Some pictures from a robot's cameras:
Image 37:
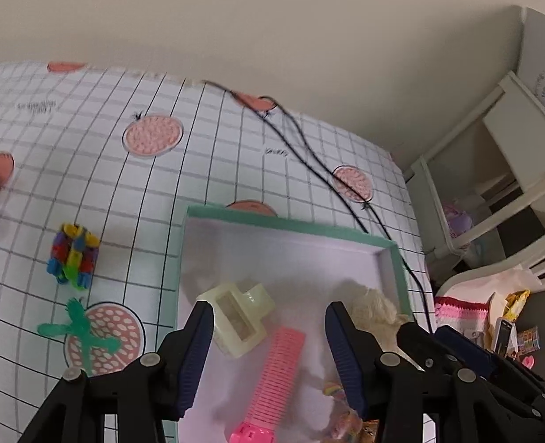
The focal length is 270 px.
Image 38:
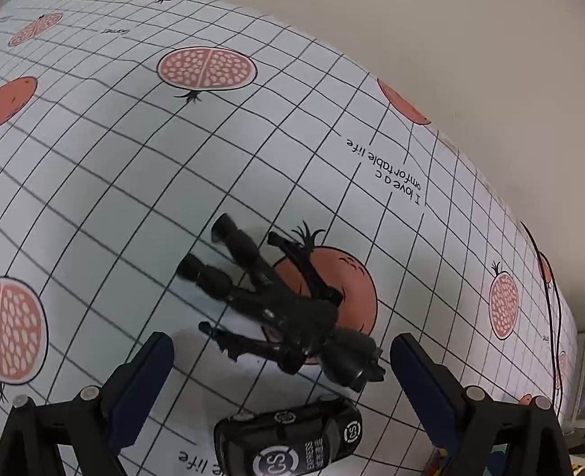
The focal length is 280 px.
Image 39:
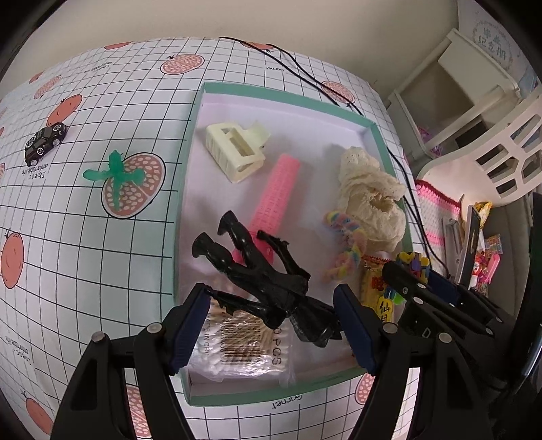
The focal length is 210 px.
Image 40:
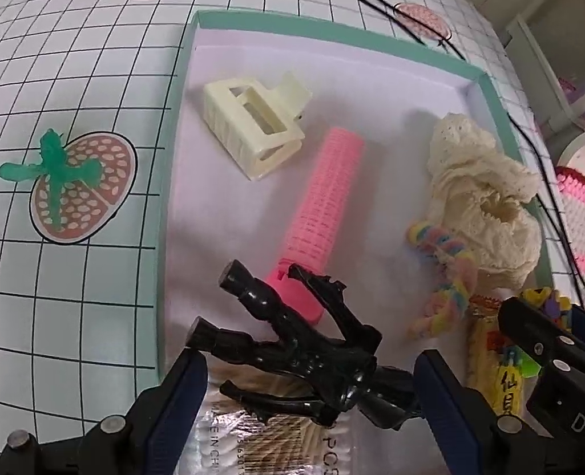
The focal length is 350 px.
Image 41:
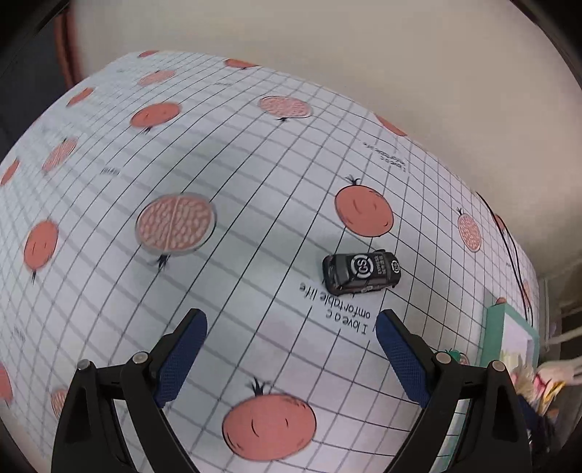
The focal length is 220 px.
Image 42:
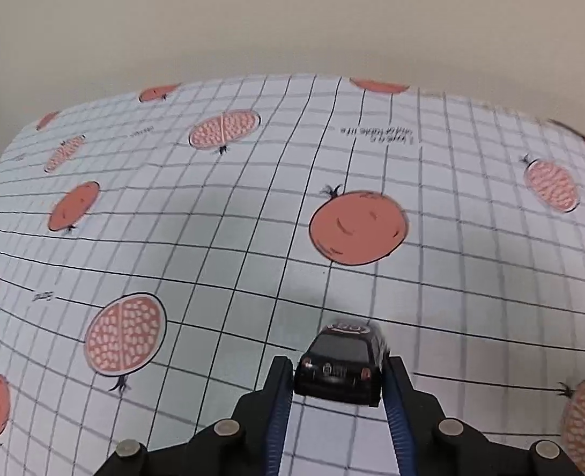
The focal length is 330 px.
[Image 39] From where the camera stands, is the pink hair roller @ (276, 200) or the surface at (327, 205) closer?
The pink hair roller @ (276, 200).

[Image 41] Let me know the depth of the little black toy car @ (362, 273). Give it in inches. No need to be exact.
6 inches.

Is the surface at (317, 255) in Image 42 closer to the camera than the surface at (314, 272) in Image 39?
No.

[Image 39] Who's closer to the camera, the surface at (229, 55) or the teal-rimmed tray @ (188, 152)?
The teal-rimmed tray @ (188, 152).

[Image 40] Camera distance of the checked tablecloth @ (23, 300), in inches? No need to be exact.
6 inches.

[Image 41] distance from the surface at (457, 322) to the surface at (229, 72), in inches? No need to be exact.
20 inches.

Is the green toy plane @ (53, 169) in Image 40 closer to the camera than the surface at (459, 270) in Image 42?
Yes.

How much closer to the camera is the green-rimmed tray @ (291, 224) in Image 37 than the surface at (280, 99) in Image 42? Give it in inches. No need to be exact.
4 inches.

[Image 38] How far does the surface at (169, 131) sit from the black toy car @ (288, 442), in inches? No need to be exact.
7 inches.

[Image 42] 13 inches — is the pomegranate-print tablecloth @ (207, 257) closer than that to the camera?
Yes.

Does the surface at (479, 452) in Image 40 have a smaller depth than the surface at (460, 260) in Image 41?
Yes.

